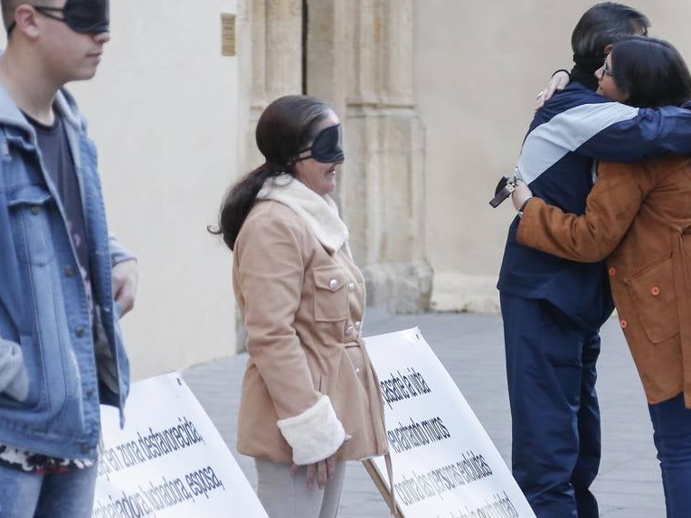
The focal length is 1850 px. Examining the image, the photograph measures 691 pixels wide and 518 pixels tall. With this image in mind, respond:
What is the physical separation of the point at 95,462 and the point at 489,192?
1127cm

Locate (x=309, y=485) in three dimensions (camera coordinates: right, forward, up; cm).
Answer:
(-8, 431, -53)

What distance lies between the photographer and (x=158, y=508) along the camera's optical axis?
3916 millimetres

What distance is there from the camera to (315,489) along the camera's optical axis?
4.33 metres

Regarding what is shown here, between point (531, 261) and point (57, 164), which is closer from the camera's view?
point (57, 164)

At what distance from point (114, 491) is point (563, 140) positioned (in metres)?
1.80

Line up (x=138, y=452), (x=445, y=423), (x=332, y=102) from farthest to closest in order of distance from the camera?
(x=332, y=102) → (x=445, y=423) → (x=138, y=452)

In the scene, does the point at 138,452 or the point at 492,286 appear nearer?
the point at 138,452

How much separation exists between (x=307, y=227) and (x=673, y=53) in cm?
134

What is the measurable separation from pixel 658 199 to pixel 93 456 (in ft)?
7.31

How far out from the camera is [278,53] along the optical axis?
1275cm

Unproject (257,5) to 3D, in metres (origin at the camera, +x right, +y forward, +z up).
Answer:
(-0.60, 12.56, 1.72)

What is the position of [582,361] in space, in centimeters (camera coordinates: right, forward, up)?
(68, 532, -29)

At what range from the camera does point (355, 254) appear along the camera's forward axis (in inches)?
554

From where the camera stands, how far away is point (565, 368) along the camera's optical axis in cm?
512

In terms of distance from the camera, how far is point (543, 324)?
5097mm

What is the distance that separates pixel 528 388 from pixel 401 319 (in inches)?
345

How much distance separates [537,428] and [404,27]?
9.69 meters

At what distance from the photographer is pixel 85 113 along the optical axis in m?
9.44

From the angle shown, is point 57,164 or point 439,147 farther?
point 439,147

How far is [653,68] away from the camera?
502cm

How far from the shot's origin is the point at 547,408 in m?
5.08

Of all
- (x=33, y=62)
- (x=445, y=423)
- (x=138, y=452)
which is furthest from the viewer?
(x=445, y=423)
